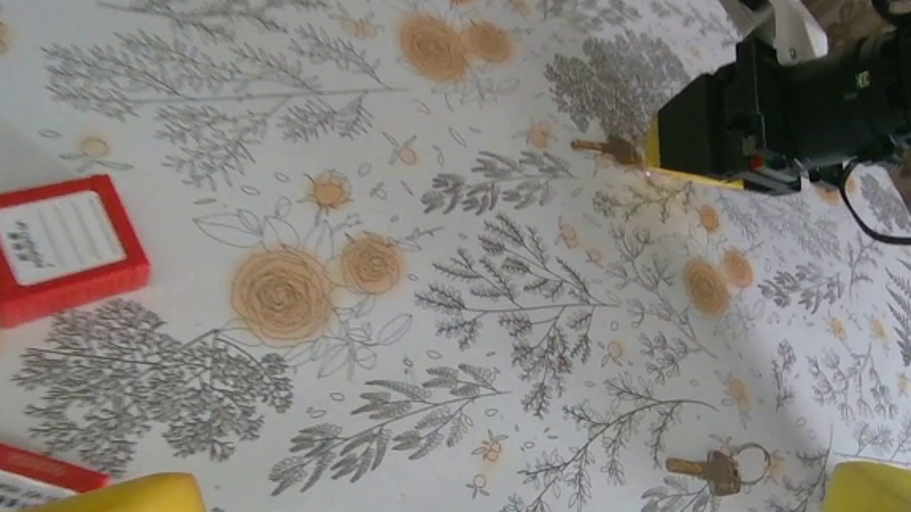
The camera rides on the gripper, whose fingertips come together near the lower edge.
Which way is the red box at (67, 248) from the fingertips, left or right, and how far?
14.3 cm left
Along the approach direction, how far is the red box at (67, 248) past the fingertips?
11.3 cm
